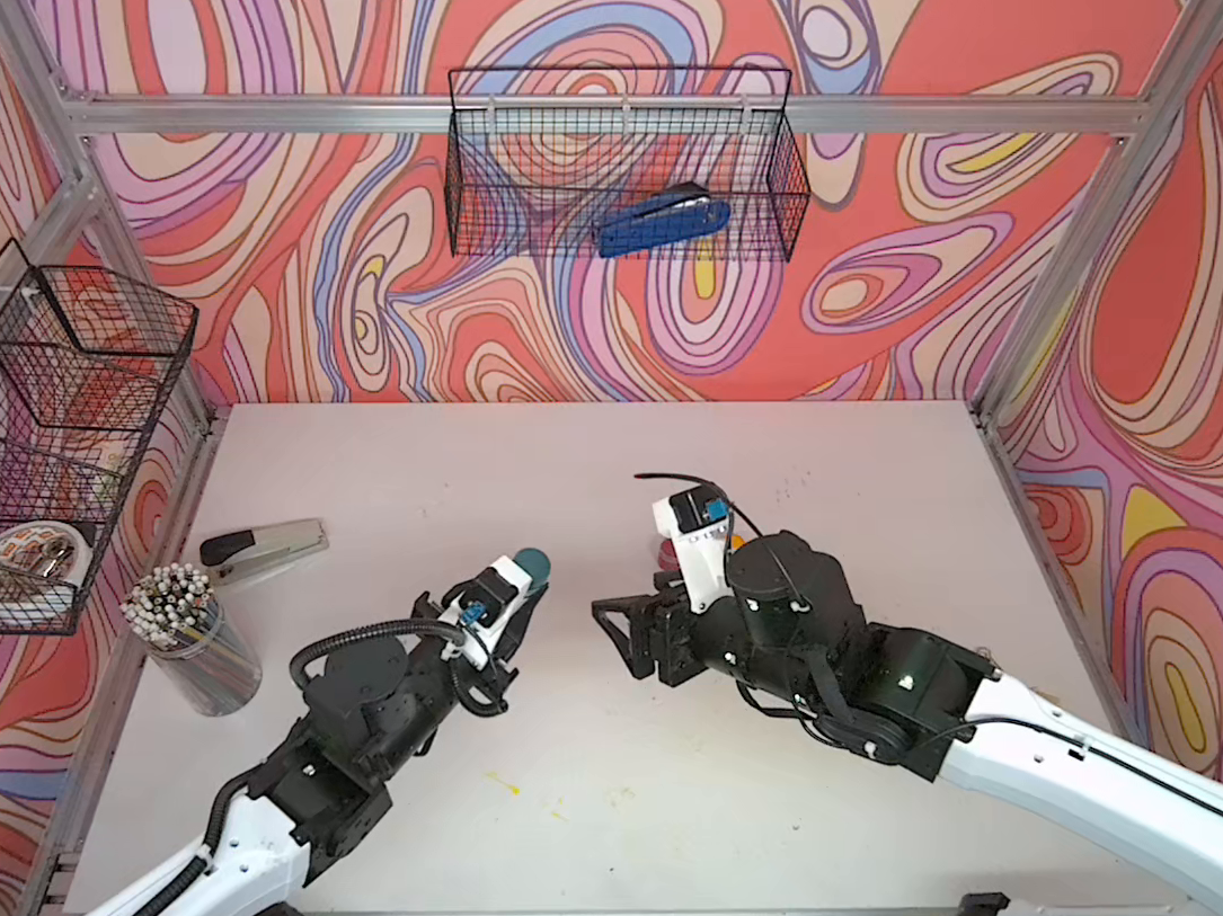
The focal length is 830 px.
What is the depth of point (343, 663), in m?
0.567
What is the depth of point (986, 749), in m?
0.477
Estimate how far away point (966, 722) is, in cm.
48.5
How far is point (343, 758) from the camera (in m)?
0.586
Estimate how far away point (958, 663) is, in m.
0.517
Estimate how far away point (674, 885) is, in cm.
82.5
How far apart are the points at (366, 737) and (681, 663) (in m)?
0.235
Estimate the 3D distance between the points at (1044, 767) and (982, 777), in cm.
3.3
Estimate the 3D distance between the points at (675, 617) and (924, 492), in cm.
67.1
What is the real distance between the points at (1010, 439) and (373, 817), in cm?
107.1
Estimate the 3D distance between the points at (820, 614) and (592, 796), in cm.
45.9
